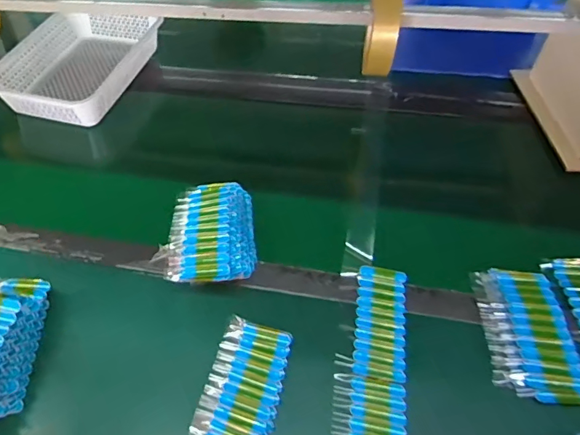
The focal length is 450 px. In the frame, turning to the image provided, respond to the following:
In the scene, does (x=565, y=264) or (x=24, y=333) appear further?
(x=565, y=264)

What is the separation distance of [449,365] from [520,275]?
7.04 inches

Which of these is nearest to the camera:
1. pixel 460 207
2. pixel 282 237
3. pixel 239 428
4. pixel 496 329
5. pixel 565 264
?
pixel 239 428

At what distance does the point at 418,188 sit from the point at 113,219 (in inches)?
27.10

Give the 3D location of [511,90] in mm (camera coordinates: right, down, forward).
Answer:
(447, -261, 972)

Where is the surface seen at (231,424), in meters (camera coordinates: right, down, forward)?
(-0.069, 0.236, 0.508)

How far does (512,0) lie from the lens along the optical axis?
43.62 inches

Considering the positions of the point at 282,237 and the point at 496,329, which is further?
the point at 282,237

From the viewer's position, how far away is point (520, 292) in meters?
0.638

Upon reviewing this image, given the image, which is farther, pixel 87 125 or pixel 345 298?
pixel 87 125

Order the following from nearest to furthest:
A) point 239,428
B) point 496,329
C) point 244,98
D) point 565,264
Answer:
point 239,428, point 496,329, point 565,264, point 244,98

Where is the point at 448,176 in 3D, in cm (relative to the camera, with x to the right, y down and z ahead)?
(35.7, -9.5, 107.2)

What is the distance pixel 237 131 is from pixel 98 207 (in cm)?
35.6

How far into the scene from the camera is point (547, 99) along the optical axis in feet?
3.145

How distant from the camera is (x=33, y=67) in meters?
0.915

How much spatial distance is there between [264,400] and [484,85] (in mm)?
816

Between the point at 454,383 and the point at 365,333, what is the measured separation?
0.748 feet

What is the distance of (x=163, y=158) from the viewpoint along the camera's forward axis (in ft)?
3.190

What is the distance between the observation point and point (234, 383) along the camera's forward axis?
538mm

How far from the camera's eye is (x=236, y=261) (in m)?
0.602

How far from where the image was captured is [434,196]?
1091mm

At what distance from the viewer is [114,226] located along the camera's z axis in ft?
2.558

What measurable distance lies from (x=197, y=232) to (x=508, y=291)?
1.407ft
